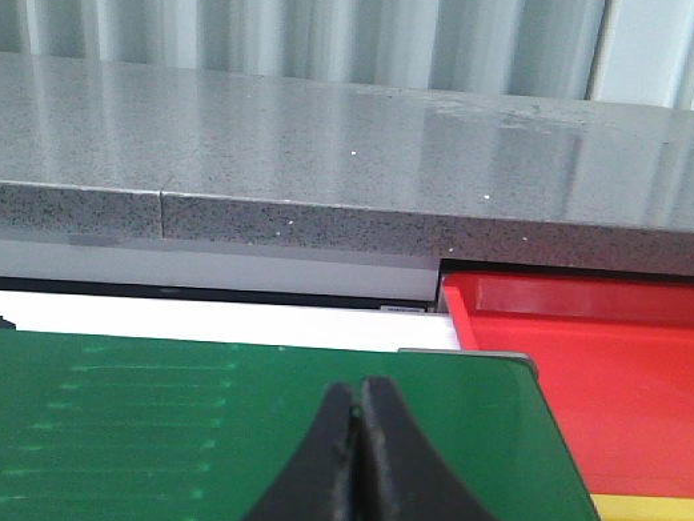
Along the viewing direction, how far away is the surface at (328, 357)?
around 0.354 m

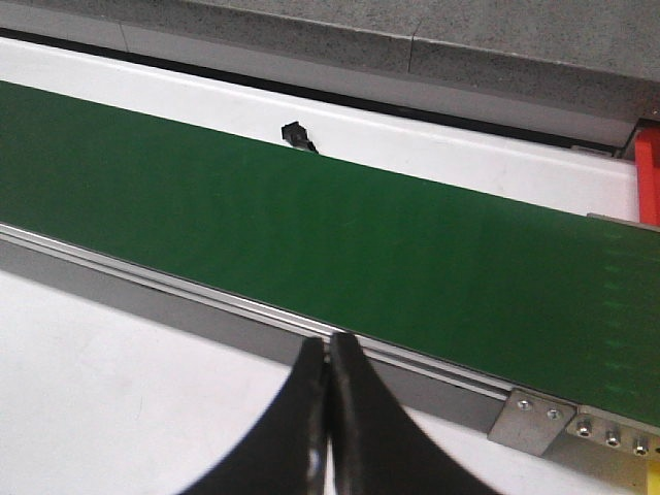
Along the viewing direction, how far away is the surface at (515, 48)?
around 0.478 m

